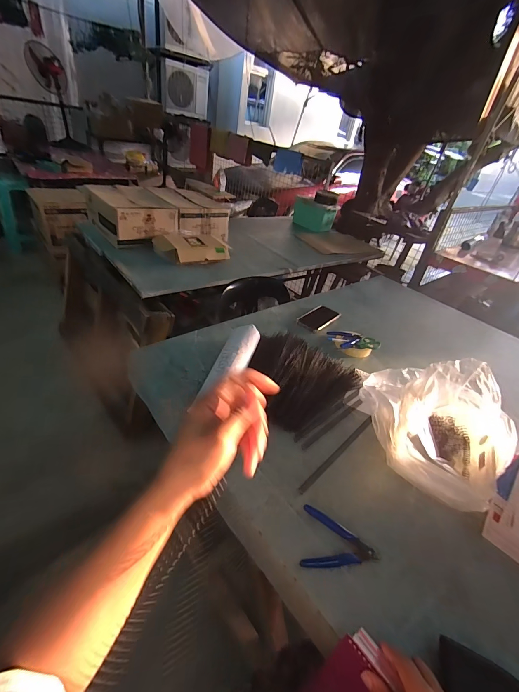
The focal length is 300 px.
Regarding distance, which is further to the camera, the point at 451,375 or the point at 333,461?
the point at 451,375

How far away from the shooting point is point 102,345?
63.56 inches

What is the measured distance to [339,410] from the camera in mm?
694

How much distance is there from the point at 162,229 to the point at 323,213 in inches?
54.91

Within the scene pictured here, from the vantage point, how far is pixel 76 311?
1.89 metres

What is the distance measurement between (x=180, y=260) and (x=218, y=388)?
1.28 metres

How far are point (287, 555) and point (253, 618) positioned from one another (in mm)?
659

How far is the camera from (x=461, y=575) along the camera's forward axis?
465 millimetres

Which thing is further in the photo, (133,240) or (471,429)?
(133,240)

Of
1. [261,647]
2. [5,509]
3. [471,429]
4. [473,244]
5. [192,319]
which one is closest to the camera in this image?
[471,429]

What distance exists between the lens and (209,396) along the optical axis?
267mm

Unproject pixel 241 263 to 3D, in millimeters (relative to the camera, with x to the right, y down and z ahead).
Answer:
(-101, -454, 1667)

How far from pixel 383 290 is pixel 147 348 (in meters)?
1.00

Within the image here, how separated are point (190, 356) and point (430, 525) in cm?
59.9

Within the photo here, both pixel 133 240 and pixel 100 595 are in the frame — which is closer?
pixel 100 595

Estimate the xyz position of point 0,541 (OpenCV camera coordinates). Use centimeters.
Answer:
(-115.1, 86.9, 134.2)

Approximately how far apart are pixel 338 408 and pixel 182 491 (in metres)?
0.51

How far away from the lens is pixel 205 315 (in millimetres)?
2052

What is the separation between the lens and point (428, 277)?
2324 millimetres

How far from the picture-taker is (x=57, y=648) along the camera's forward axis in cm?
24.0

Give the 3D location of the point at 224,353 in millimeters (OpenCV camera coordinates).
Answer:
(-82, 17, 709)

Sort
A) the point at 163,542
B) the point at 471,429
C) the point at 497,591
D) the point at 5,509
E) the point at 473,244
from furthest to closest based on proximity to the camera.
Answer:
1. the point at 473,244
2. the point at 5,509
3. the point at 471,429
4. the point at 497,591
5. the point at 163,542

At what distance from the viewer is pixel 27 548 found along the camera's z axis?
1.40 meters
